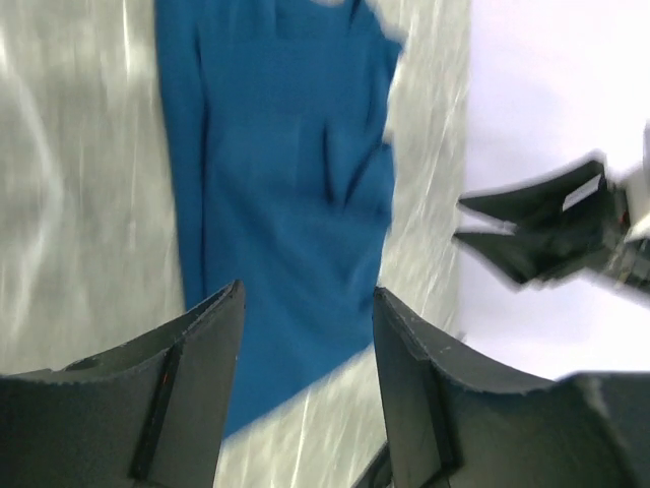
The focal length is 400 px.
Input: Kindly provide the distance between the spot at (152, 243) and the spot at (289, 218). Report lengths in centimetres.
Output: Approximately 11.3 centimetres
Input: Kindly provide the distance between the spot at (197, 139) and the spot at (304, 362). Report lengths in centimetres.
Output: Approximately 21.7 centimetres
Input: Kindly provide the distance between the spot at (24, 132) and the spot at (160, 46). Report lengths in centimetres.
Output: Approximately 9.0 centimetres
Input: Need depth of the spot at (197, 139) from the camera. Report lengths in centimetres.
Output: Approximately 25.6 centimetres
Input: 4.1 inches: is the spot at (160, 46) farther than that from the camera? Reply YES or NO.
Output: YES
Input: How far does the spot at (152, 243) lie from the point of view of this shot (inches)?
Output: Approximately 9.6 inches
